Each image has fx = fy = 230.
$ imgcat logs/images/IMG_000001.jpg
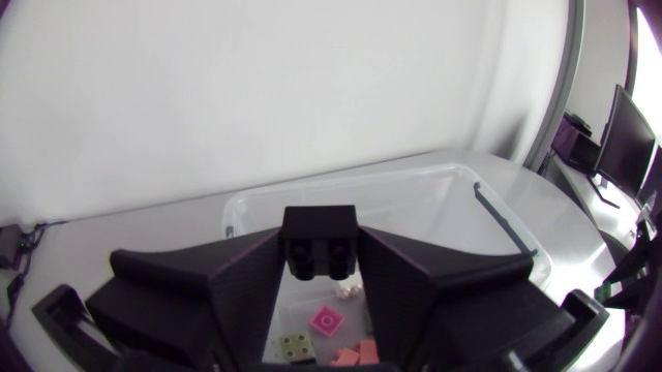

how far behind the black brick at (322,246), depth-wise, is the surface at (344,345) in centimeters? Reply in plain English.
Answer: The surface at (344,345) is more remote from the camera than the black brick at (322,246) by 13.4 centimetres.
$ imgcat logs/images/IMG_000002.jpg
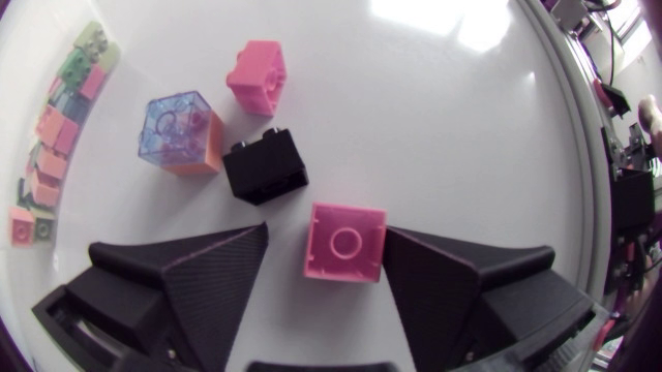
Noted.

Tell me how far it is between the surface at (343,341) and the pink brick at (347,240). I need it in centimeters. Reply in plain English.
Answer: Going straight from the surface at (343,341) to the pink brick at (347,240) covers 6.2 centimetres.
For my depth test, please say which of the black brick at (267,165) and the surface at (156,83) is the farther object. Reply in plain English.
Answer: Of the black brick at (267,165) and the surface at (156,83), the more remote from the camera is the surface at (156,83).
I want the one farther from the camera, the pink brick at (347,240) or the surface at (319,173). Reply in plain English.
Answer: Given the pink brick at (347,240) and the surface at (319,173), the farther one from the lens is the surface at (319,173).
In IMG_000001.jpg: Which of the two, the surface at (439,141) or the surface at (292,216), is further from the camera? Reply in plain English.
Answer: Comparing the surface at (439,141) with the surface at (292,216), the object at greater depth is the surface at (439,141).
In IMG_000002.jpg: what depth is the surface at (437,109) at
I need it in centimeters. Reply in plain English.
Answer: The estimated depth of the surface at (437,109) from the camera is 13.5 centimetres.
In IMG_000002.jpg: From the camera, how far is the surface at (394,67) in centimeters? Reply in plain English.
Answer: The distance from the camera to the surface at (394,67) is 14.3 centimetres.
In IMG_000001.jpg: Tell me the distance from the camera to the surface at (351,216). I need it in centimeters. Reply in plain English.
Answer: The distance from the camera to the surface at (351,216) is 9.8 centimetres.
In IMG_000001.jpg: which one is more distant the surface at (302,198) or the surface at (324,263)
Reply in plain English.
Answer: Of the pair the surface at (302,198) and the surface at (324,263), the one farther out is the surface at (302,198).
